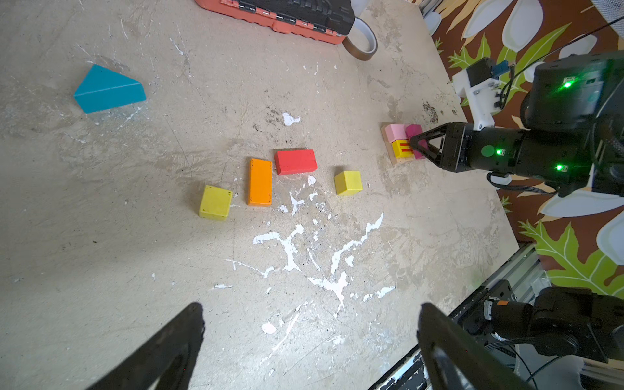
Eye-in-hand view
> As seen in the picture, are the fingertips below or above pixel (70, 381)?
above
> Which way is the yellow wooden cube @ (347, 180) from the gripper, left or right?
right
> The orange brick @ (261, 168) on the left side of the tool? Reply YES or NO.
YES
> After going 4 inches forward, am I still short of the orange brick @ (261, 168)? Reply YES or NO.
YES
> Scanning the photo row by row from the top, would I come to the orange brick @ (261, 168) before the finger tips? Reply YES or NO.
YES
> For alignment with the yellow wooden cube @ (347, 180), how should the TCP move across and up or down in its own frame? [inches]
2.3 inches to the right, 1.8 inches down
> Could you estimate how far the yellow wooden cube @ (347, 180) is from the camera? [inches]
approx. 13.0 inches
